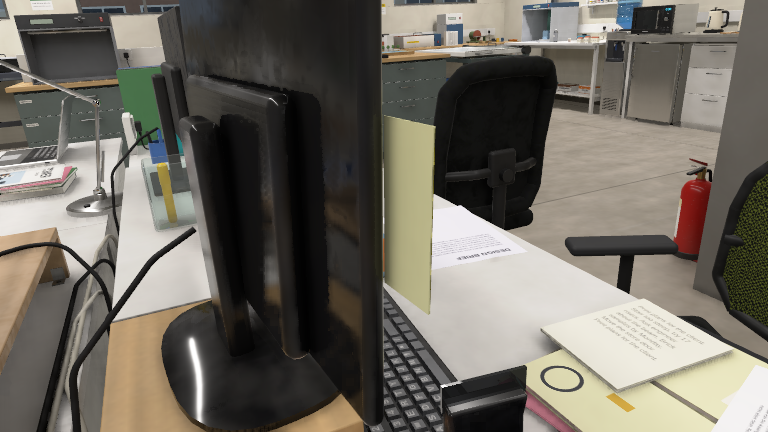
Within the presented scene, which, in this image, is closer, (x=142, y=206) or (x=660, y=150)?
(x=142, y=206)

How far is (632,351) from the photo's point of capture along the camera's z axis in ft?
2.095

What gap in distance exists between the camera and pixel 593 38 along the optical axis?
20.329 ft

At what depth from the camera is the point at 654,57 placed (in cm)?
548.1

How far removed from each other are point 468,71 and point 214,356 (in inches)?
45.53

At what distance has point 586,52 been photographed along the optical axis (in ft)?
23.267

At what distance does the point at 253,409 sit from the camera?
0.483 metres

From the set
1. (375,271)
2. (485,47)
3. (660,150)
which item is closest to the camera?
(375,271)

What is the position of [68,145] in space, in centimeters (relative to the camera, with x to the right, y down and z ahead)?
(-140.0, -31.3, 225.0)

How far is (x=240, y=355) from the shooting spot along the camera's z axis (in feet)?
1.804

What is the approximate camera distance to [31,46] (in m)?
3.659

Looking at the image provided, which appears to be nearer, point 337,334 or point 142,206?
point 337,334

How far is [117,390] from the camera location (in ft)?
1.769

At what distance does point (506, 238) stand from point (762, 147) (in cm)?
145.1

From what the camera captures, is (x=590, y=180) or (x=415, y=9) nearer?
(x=590, y=180)

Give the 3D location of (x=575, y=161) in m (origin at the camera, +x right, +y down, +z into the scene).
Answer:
(1.639, -0.466, 4.339)

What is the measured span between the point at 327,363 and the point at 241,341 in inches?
6.70

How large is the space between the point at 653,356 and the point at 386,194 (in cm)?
49.2

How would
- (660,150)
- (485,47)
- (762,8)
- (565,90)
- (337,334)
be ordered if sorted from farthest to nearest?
(565,90) > (485,47) > (660,150) > (762,8) > (337,334)

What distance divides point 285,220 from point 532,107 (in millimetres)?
1458

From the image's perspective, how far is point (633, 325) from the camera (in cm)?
69.2

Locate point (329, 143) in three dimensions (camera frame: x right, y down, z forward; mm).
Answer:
(-36, -48, 338)

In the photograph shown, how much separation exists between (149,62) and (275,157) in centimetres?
431.1
